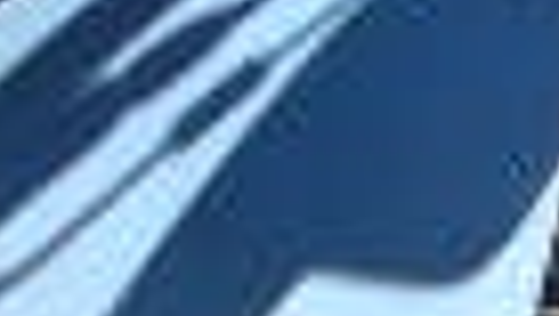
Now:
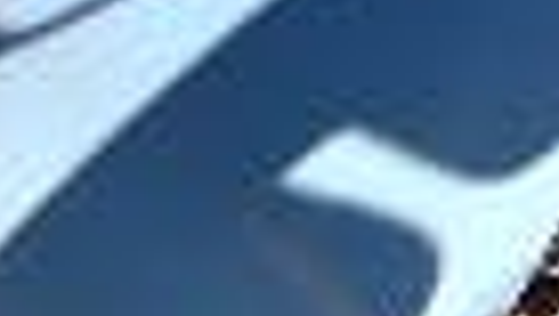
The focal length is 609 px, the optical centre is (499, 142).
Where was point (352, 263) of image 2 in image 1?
out of view
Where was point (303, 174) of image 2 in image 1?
out of view
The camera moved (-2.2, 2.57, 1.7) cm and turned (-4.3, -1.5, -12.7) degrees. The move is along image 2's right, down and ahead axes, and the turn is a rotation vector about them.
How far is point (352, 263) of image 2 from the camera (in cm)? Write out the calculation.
Same point in image 1: out of view, so can't triangulate
Depth by eye ≈ 27.0 cm
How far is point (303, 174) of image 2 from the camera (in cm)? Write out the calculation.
Same point in image 1: out of view, so can't triangulate
Depth by eye ≈ 24.4 cm
